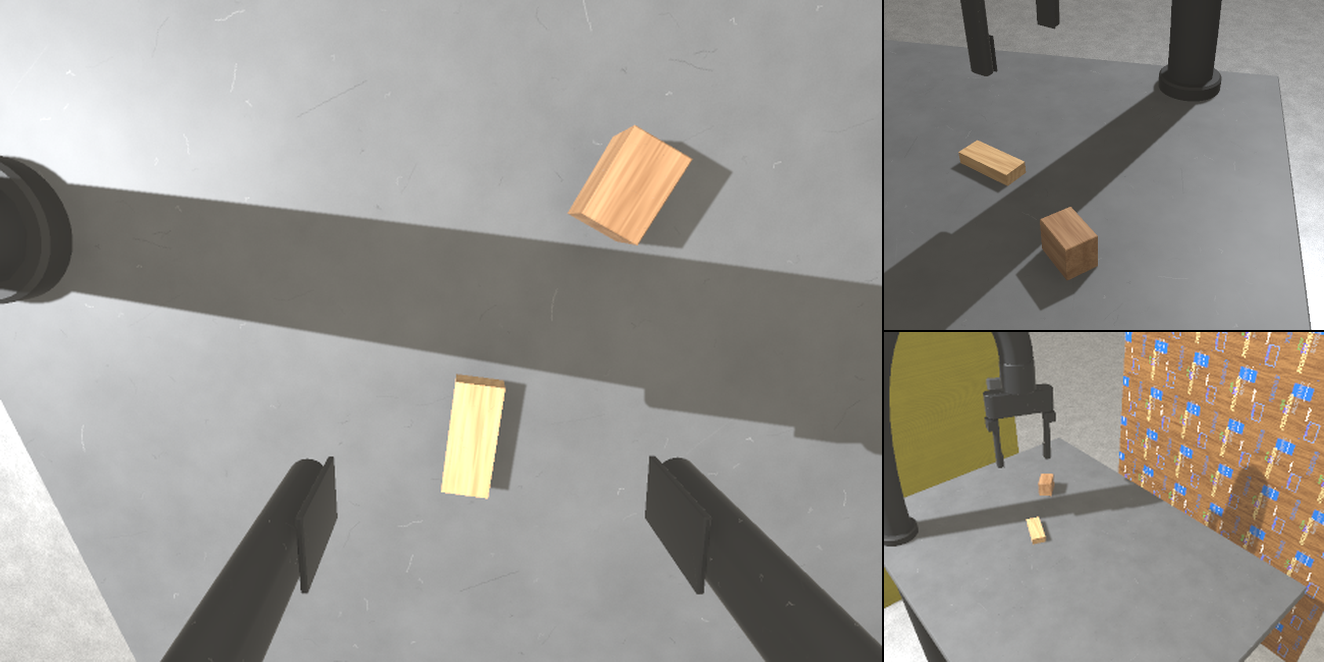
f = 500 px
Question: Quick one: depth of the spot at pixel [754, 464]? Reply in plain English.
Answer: Close to 32.3 centimeters.

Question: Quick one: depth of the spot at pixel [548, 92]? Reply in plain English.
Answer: Close to 28.0 centimeters.

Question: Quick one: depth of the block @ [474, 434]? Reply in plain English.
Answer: Close to 31.2 centimeters.

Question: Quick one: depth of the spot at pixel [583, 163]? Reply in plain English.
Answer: Close to 28.7 centimeters.

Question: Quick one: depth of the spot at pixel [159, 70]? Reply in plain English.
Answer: Close to 28.8 centimeters.

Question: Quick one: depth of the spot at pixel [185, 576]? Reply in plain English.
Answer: Close to 36.7 centimeters.

